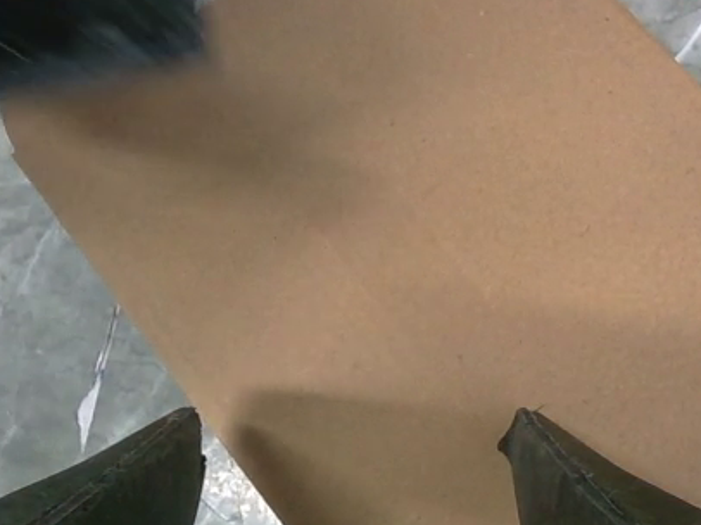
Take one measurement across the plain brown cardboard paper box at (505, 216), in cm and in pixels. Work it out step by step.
Actual span ~ 13.7 cm
Edges: (246, 470), (668, 57)
Span in pixels = sqrt((668 - 246)**2 + (470 - 57)**2) = 590 px
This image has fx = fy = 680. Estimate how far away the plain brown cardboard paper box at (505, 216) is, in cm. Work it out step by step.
Distance from the camera = focal length * actual span / span in pixels = 680 * 13.7 / 590 = 15.8 cm
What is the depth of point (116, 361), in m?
0.24
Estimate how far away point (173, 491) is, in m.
0.13
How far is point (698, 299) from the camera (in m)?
0.15
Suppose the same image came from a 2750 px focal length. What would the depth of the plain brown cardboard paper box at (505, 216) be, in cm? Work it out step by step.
Distance from the camera = focal length * actual span / span in pixels = 2750 * 13.7 / 590 = 63.9 cm
